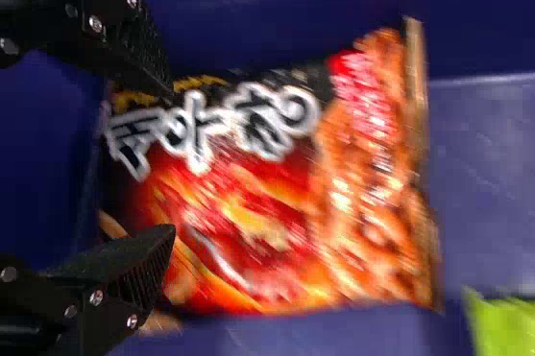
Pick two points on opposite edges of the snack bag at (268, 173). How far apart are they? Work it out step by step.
Actual size ≈ 19.4 cm
Opposite edges: (108, 185), (420, 163)
Size in pixels = sqrt((420 - 108)^2 + (185 - 163)^2) = 313 px
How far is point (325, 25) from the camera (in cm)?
22.0
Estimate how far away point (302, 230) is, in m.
0.208
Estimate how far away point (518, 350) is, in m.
0.178
